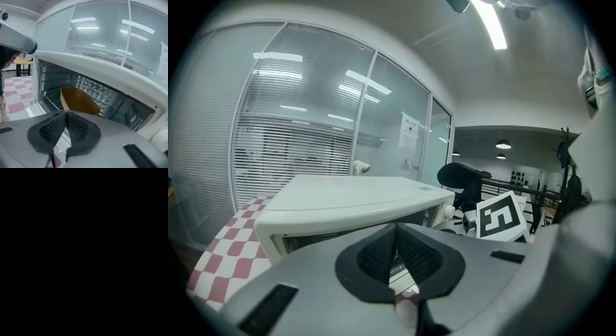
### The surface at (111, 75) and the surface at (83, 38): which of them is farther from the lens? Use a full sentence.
Of the surface at (111, 75) and the surface at (83, 38), the one sitting further away is the surface at (83, 38).

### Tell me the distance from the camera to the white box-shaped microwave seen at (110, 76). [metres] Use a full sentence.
The camera sees the white box-shaped microwave seen at (110, 76) at a depth of 0.079m.

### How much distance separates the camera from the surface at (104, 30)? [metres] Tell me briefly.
The surface at (104, 30) lies at roughly 0.732m from the camera.

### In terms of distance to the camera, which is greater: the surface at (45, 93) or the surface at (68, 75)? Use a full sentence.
Of the surface at (45, 93) and the surface at (68, 75), the one farther from the camera is the surface at (68, 75).

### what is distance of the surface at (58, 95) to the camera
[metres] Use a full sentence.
The estimated depth of the surface at (58, 95) from the camera is 0.350m.

